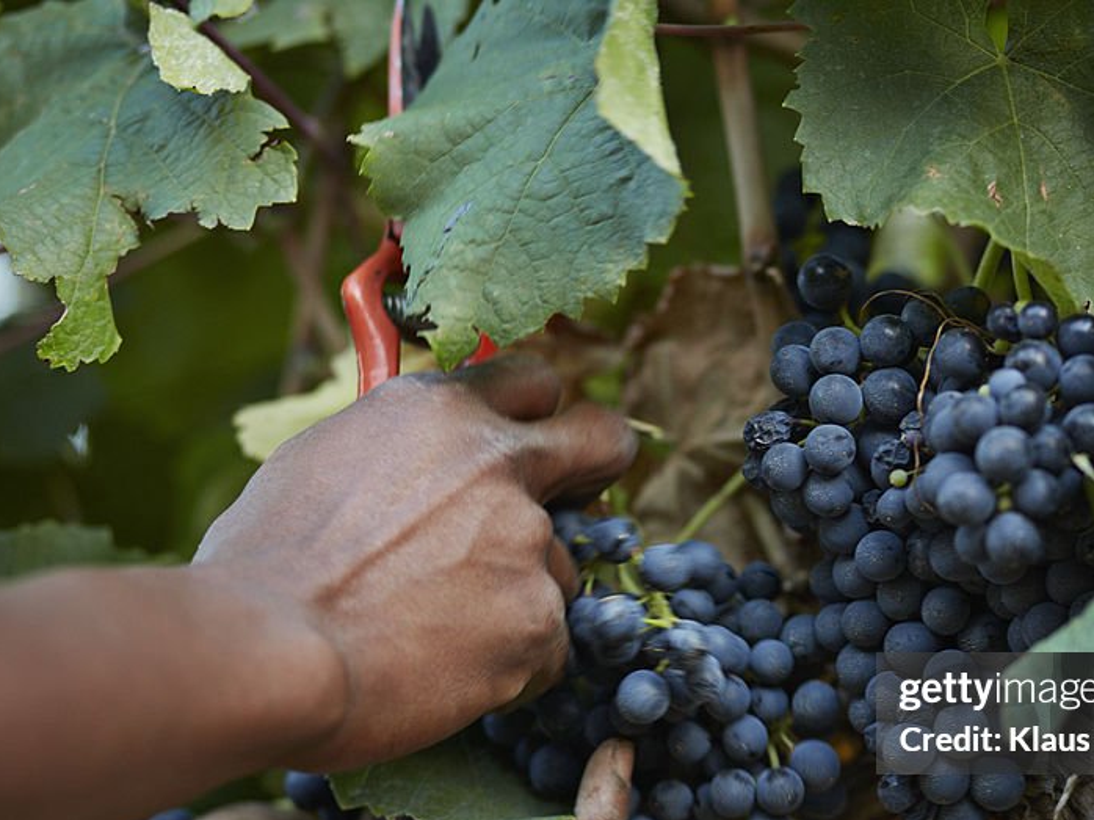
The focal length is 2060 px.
the grape leaf at [455, 792] z-depth: 630 millimeters.
the bunch of grapes at [945, 488] z-depth: 541 millimeters.
depth offset the spot at [456, 496] relative to the spot at [38, 696]: 134 millimeters.
camera depth of the spot at [102, 21]: 729 millimeters.
distance from camera to the spot at [243, 149]: 668 millimeters.
